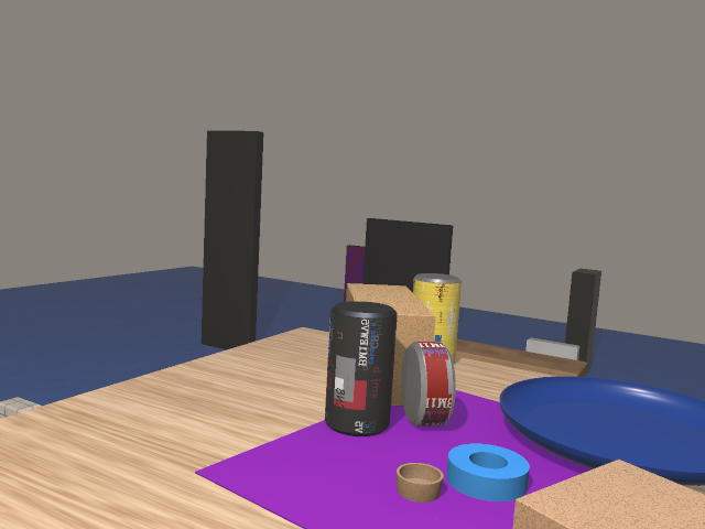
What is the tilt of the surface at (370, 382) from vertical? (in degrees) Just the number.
0

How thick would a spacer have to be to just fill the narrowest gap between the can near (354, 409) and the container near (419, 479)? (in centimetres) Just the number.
9.0

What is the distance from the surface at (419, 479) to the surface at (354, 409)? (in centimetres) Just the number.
10.7

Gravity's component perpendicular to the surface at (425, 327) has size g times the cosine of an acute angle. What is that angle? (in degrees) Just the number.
90

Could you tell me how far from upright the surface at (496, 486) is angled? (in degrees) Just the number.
0

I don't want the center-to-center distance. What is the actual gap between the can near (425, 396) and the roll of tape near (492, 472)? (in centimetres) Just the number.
5.7

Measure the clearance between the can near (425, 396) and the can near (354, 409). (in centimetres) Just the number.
2.1

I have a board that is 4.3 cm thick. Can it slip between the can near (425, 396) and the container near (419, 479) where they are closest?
Yes.

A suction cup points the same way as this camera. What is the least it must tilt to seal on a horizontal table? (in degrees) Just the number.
83

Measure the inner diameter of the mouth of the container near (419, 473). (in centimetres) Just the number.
3.3

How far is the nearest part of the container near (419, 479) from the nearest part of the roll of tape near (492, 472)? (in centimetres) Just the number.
1.3

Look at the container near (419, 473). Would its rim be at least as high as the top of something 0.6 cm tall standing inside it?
Yes.

